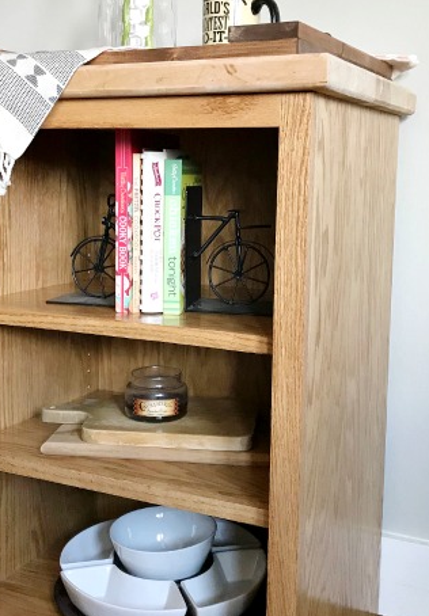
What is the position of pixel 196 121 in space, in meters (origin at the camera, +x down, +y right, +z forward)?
(-0.22, -0.02, 1.00)

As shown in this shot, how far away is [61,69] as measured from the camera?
1.05 metres

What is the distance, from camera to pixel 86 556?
135cm

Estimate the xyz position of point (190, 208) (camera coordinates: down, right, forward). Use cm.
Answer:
(-14, -3, 120)

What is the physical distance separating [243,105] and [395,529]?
77cm

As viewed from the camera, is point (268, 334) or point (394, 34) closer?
point (268, 334)

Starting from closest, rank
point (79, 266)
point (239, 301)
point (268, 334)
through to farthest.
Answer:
point (268, 334) → point (239, 301) → point (79, 266)

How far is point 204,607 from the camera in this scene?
119 centimetres

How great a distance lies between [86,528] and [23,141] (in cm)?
76

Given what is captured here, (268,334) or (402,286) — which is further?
(402,286)

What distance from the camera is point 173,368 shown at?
1.40 metres

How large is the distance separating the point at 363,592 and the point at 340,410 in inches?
13.9

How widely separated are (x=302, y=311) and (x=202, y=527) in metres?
0.52

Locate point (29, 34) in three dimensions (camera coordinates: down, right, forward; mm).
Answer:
(-511, -346, 1591)

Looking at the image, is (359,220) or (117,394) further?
(117,394)

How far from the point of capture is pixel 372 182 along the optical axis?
46.6 inches

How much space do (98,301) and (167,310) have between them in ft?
0.43

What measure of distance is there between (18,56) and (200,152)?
1.32 ft

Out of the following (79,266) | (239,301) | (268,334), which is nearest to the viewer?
(268,334)

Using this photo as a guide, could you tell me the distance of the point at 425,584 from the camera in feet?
4.50

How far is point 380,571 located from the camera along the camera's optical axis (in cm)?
140

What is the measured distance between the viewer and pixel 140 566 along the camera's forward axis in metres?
1.25

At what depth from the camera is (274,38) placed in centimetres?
94
